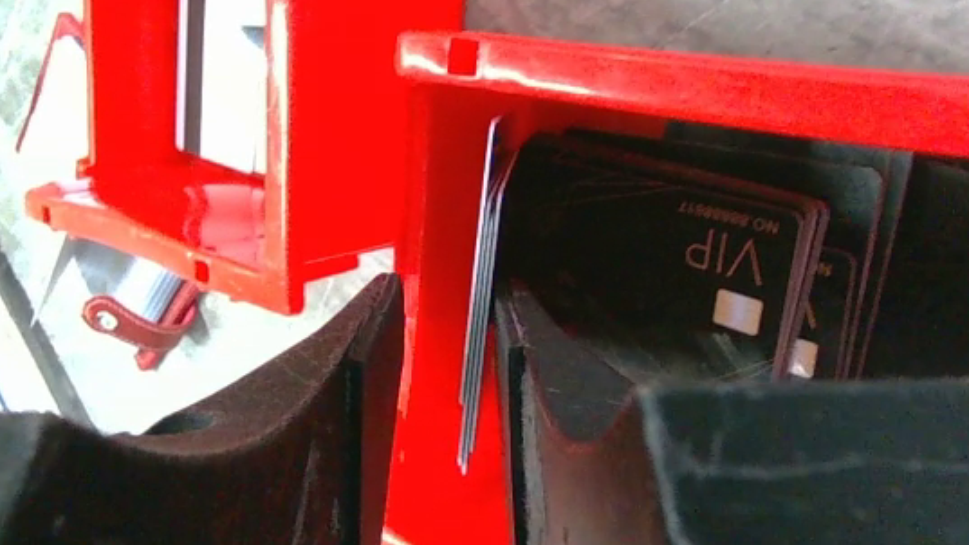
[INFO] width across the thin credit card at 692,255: 4 cm.
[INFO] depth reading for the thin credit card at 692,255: 16 cm.
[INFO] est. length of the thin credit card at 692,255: 7 cm.
